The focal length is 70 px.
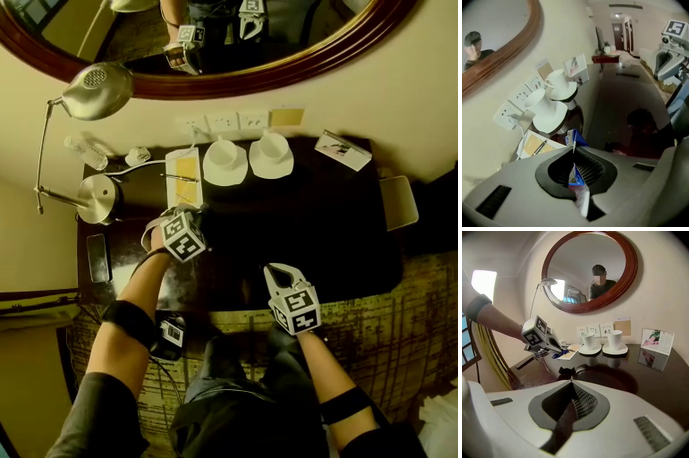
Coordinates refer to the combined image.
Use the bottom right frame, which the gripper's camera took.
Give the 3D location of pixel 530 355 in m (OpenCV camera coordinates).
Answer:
(-0.449, 0.114, 0.583)

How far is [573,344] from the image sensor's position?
2.051ft

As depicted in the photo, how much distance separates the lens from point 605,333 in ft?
1.44

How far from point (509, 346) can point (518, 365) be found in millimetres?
684

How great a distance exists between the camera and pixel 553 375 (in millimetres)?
285

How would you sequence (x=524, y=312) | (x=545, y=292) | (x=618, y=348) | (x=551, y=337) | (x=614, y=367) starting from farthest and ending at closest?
1. (x=524, y=312)
2. (x=545, y=292)
3. (x=618, y=348)
4. (x=551, y=337)
5. (x=614, y=367)

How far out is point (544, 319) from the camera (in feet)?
2.31

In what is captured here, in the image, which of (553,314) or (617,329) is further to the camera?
(553,314)

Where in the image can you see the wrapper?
[559,355]

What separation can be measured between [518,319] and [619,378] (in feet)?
4.67

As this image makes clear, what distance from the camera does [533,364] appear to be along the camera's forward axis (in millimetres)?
408

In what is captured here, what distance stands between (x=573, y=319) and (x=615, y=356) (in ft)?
1.32

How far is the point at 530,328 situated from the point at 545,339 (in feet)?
0.20

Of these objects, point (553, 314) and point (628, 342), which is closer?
point (628, 342)

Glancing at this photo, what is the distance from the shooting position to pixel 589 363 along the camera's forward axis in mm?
310

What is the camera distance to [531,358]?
1.634ft

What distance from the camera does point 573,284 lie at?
1.300 feet

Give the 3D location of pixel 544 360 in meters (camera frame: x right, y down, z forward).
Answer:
(-0.217, 0.116, 0.430)
